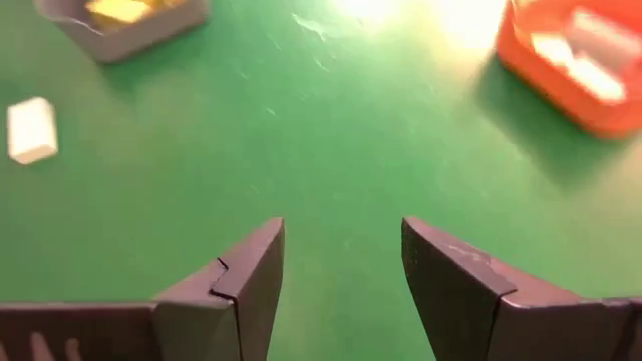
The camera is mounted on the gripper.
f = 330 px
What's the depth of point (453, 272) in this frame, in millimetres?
Roughly 73mm.
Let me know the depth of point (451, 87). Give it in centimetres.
Roughly 30.1cm.
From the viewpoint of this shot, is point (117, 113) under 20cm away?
No.
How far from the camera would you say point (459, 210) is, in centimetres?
Roughly 24.7cm.
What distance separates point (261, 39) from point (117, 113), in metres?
Roughly 0.160m.
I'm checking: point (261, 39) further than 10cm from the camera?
Yes.
